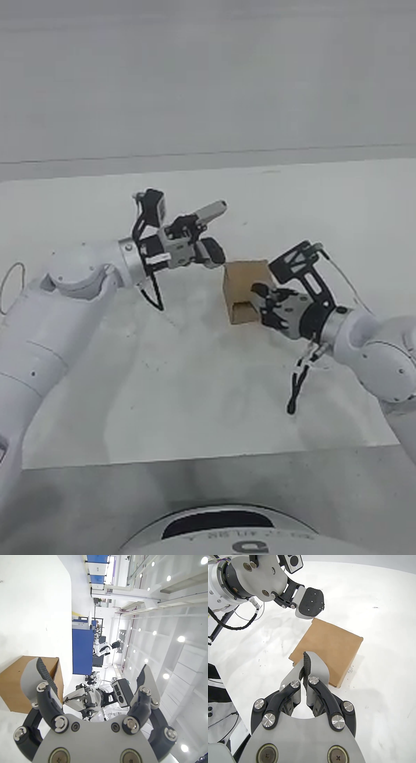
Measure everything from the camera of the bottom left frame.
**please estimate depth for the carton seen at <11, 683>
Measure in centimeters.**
12.6

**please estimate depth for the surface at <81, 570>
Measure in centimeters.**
339.5

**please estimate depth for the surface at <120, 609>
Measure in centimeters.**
714.3

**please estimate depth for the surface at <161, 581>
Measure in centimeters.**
463.3

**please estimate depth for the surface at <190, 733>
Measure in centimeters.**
356.9

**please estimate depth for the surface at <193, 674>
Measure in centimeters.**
391.3

